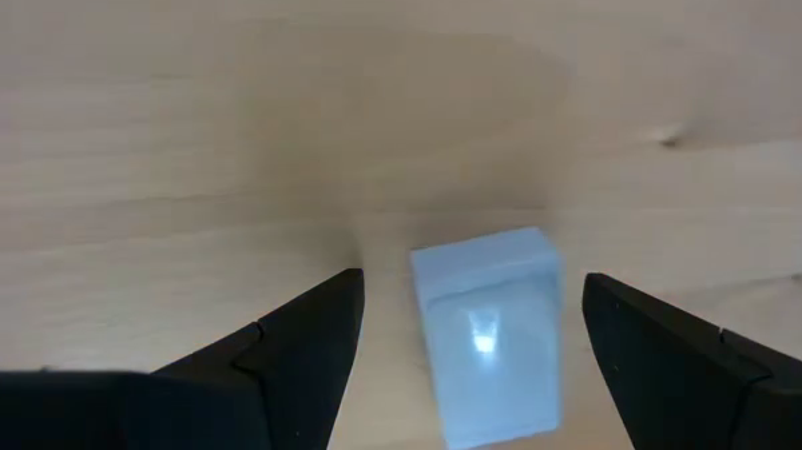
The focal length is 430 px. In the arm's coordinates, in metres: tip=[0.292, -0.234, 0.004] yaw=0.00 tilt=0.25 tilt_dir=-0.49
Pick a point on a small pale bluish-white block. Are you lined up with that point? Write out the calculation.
Small pale bluish-white block: at (488, 330)
Where the gripper would land: (471, 289)
Gap right in the image ≈ 0.002 m
Gap up in the image ≈ -0.006 m
Image right, in the arm's axes = (cos(yaw), sin(yaw)) = (cos(0.00), sin(0.00)) = (1.000, 0.000)
Image up, in the arm's axes = (-sin(yaw), cos(yaw)) = (0.000, 1.000)
Move = gap right × image right + gap up × image up = 0.002 × (1.000, 0.000) + (-0.006) × (0.000, 1.000) = (0.002, -0.006) m
New position = tip + move = (0.292, -0.234) + (0.002, -0.006) = (0.294, -0.240) m
Length of the move = √(0.002² + (-0.006)²) = 0.006 m
Lined up (within 0.02 m)? 0.006 < 0.02, so yes
